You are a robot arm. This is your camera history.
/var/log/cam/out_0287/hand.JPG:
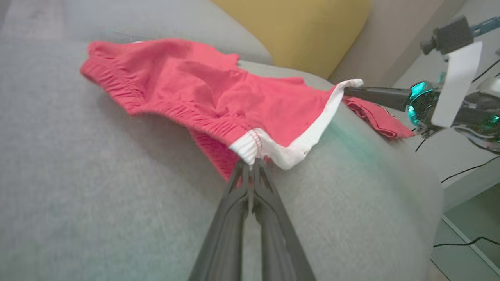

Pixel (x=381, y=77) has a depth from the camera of 31.8 inches.
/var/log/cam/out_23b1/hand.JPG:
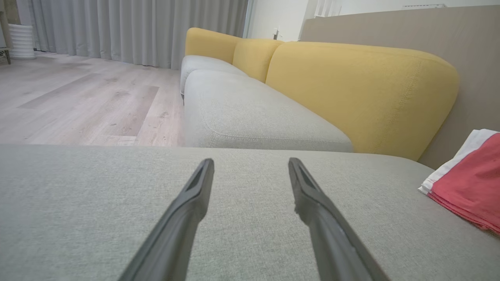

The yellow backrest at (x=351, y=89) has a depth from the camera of 30.4 inches.
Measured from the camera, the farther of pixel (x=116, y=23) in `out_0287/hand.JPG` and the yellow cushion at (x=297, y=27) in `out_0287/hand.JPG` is the yellow cushion at (x=297, y=27) in `out_0287/hand.JPG`.
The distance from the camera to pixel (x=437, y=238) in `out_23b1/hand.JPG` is 9.2 inches.
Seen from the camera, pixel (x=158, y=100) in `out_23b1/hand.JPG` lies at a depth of 64.4 inches.
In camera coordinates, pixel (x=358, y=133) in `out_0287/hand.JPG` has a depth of 13.8 inches.
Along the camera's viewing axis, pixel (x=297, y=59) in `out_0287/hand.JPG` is 27.9 inches out.
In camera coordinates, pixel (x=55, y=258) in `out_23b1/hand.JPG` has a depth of 5.3 inches.
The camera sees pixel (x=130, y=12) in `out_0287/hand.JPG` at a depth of 16.4 inches.
